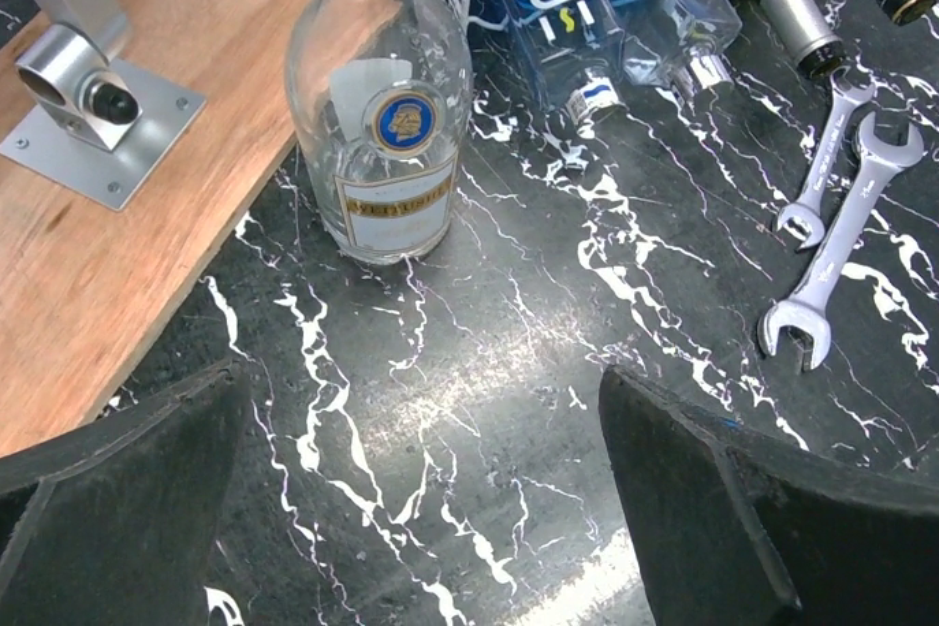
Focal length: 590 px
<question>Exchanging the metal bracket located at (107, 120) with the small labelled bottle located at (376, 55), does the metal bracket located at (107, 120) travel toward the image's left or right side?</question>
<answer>right</answer>
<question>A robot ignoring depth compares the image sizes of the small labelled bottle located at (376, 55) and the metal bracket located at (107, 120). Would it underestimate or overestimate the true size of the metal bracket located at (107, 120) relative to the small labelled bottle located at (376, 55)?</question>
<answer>underestimate</answer>
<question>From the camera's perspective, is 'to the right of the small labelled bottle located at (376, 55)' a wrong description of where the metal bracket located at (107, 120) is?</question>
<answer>yes</answer>
